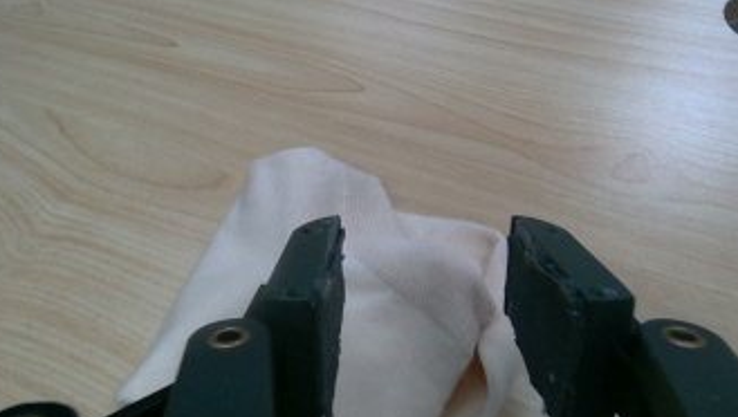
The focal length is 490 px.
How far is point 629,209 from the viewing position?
15.1cm

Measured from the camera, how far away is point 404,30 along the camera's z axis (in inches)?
8.69

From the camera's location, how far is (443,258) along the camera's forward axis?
0.121 meters

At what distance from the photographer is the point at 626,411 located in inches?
2.65

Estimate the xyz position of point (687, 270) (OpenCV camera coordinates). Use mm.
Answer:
(92, 18, 136)

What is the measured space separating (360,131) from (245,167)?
0.044 metres

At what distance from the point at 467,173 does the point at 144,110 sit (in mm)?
137

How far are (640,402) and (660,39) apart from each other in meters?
0.184

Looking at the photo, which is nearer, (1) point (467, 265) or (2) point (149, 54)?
(1) point (467, 265)

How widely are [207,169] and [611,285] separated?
0.150 metres

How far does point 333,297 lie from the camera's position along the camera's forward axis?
8.0cm

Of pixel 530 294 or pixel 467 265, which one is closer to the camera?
pixel 530 294

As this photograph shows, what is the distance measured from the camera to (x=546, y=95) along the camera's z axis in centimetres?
18.6

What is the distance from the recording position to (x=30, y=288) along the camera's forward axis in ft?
0.526

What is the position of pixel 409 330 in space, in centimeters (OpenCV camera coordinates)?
(1.0, 3.0, 11.7)

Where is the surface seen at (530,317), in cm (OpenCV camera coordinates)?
(2.8, 1.9, 8.4)

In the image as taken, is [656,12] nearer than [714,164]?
No

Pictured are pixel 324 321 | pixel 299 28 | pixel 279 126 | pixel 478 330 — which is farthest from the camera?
pixel 299 28

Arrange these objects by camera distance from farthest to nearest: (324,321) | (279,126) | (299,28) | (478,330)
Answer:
(299,28), (279,126), (478,330), (324,321)

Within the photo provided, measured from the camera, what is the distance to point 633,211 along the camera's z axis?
0.492 feet

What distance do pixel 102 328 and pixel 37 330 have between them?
0.021 m

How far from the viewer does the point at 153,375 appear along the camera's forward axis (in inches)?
3.89

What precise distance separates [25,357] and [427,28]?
7.61 inches
